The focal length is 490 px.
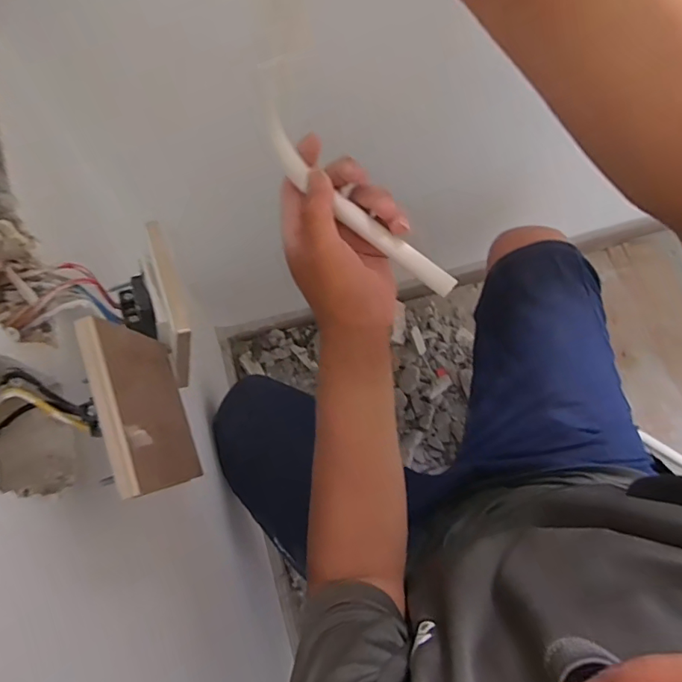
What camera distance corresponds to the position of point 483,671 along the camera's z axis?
10.13 inches

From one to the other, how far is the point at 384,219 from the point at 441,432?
62.6 cm

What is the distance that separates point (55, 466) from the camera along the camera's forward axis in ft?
0.895

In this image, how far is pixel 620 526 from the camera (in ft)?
0.928

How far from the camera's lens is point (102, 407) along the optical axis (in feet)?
0.705

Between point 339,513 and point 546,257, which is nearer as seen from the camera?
point 339,513

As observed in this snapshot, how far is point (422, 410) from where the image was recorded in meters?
0.905

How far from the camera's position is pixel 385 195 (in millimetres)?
353

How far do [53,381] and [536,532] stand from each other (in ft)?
1.061

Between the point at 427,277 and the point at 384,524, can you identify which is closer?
the point at 427,277

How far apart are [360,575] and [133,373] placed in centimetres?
25.5

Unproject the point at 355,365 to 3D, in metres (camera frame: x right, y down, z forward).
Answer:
(0.011, 0.018, 0.365)

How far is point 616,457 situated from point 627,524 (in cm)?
29.9

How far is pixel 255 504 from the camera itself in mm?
608

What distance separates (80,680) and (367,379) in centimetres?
26.4

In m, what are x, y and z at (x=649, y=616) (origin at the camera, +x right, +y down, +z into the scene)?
(0.148, 0.132, 0.233)

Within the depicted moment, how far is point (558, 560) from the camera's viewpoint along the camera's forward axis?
29.9 centimetres

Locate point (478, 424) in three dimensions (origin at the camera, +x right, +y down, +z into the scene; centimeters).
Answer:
(17.8, 10.9, 63.1)

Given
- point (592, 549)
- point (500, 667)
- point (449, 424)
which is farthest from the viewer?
point (449, 424)

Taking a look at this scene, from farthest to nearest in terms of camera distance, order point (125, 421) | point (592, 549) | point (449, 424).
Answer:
point (449, 424), point (592, 549), point (125, 421)

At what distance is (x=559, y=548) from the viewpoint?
30.6 centimetres

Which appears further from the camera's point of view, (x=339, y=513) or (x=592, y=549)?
(x=339, y=513)

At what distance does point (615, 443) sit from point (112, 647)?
0.522 meters
